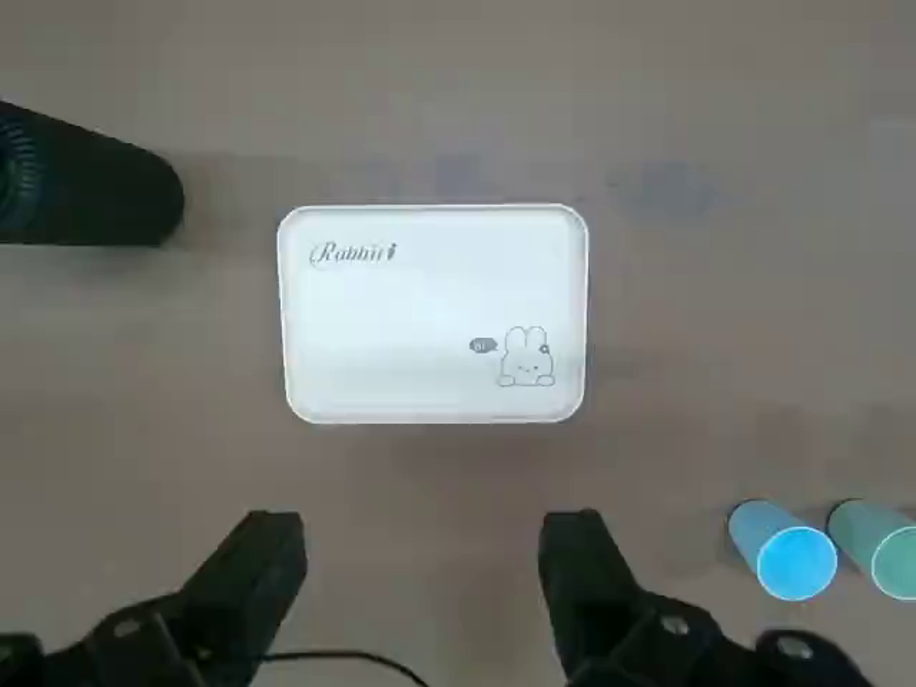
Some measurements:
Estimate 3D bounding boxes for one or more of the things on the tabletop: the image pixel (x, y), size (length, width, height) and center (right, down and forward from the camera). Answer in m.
blue plastic cup: [793, 560], [0.082, 0.075, 0.079], [0.328, 0.207, 0.564] m

